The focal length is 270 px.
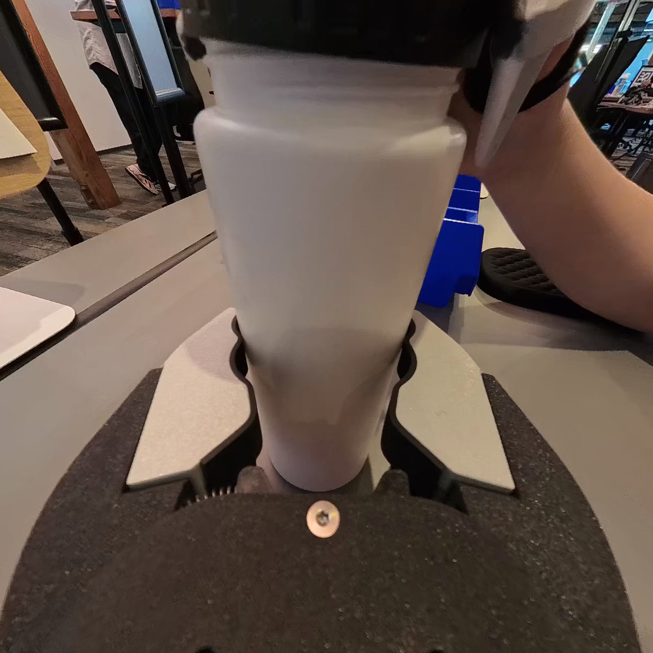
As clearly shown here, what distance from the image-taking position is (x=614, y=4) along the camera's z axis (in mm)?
3838

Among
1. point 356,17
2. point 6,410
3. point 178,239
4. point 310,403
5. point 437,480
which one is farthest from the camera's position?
point 178,239

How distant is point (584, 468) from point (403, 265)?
22.4 centimetres

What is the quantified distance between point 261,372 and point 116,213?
10.154 feet

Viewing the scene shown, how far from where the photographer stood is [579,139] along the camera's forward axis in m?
0.169

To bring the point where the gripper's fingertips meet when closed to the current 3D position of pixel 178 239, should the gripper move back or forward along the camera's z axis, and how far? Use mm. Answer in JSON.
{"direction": "forward", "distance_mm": 289}

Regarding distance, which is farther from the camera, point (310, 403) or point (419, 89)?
point (310, 403)

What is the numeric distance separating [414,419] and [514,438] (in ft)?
0.079

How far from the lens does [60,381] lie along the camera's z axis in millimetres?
229

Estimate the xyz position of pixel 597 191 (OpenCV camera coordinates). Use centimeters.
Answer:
(18.8, -9.3, 18.9)

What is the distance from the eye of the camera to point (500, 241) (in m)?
0.452

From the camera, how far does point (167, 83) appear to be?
0.719 metres

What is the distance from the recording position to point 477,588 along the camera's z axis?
4.2 cm

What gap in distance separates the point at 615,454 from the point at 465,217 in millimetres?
310

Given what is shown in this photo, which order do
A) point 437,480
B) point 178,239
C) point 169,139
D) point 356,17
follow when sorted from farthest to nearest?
point 169,139, point 178,239, point 437,480, point 356,17

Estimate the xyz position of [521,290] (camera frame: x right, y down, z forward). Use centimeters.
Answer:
(22.6, -4.1, 31.7)

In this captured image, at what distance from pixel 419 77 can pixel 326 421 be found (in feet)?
0.344

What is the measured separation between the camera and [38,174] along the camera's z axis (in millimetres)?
229

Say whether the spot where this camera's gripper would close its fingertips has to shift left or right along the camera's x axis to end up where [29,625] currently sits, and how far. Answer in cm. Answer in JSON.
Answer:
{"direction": "left", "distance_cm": 4.3}

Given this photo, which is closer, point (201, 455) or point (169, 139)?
point (201, 455)

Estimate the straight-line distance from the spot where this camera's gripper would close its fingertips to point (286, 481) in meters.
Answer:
0.114

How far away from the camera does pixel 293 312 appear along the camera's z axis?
0.255 ft

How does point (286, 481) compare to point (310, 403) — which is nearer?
point (310, 403)

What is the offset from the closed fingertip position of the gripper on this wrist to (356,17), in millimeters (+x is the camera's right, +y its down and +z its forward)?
(6, -40, -102)

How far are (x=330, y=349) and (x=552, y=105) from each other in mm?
181

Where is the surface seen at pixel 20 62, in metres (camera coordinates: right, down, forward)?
(-0.635, -0.548, 0.569)

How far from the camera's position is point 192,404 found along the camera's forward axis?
0.248 feet
